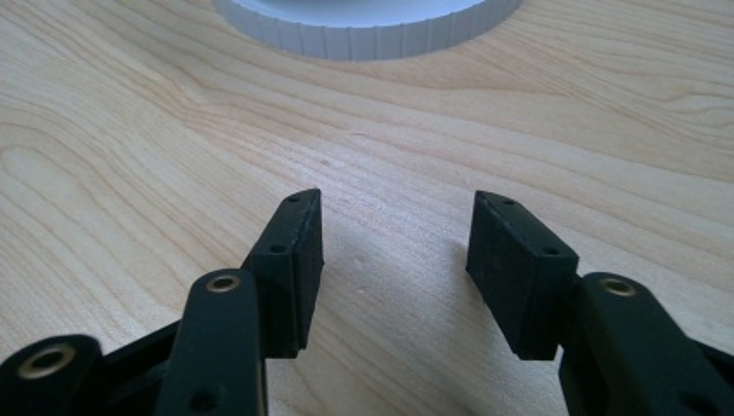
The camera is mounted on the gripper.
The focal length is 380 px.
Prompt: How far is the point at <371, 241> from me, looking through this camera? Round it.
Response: Roughly 12 cm.

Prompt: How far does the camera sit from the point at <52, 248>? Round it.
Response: Looks like 12 cm.

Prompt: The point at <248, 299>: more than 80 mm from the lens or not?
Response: No

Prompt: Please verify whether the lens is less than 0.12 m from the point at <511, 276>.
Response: Yes

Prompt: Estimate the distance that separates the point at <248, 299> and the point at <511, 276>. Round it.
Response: Around 5 cm, point to point.

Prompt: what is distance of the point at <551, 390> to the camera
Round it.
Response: I'd estimate 9 cm.

